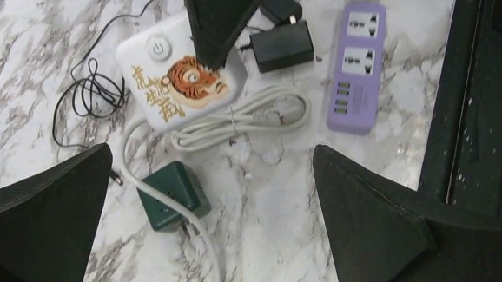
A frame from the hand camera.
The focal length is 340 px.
Question: Which side of the round button at <159, 49> is the midpoint between the round button at <159, 49> and the black plug at <282, 47>, right or left?
Answer: right

Question: Should a gripper that must stay clear of the black plug at <282, 47> avoid moving left from the round button at <159, 49>, as seen by the camera?
Answer: no

